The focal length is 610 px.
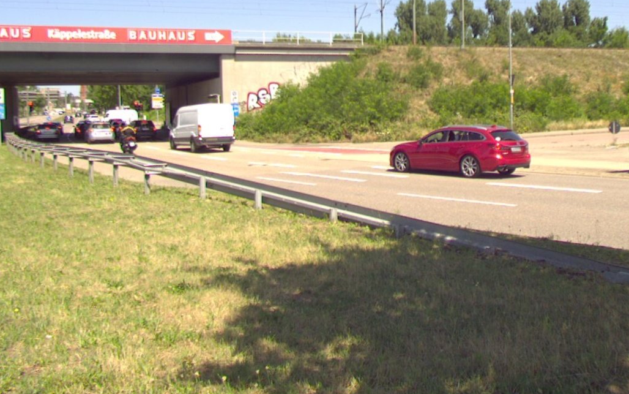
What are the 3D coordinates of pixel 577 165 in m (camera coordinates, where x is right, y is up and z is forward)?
(8.95, 1.00, 19.97)

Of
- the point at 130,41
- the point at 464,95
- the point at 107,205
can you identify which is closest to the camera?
the point at 107,205

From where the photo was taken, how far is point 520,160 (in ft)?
50.9

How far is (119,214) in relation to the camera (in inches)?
403

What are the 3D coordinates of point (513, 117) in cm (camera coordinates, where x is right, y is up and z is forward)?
(1277, 486, 3777)

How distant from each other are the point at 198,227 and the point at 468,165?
392 inches

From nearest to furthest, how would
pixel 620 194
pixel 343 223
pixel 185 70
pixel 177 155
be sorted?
pixel 343 223 < pixel 620 194 < pixel 177 155 < pixel 185 70

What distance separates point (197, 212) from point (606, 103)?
1592 inches

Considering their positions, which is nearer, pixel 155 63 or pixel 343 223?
pixel 343 223

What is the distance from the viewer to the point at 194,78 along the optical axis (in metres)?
52.0

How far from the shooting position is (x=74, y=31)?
139ft

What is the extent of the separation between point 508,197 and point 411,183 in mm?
3908

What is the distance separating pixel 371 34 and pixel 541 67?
16.7 meters

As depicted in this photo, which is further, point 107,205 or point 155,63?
point 155,63

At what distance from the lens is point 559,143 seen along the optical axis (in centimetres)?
3196

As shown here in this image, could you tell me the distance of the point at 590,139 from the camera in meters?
33.3

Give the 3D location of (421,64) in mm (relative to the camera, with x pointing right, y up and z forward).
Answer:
(8104, 9794, 45081)

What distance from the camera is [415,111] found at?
39224 millimetres

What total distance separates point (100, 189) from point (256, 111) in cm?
3176

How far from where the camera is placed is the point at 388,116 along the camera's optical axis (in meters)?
37.6

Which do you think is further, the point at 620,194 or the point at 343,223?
the point at 620,194

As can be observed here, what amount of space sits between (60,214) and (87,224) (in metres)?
1.41

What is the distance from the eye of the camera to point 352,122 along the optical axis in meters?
38.8
